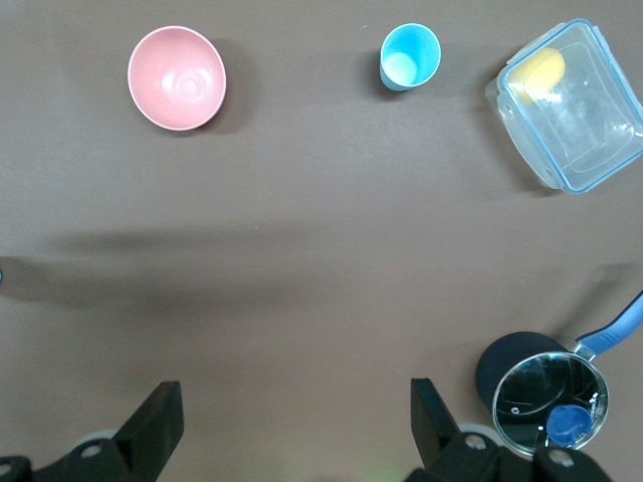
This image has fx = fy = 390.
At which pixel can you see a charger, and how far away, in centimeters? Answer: This image doesn't seem to have a charger in it.
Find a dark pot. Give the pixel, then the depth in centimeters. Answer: (544, 391), 62 cm
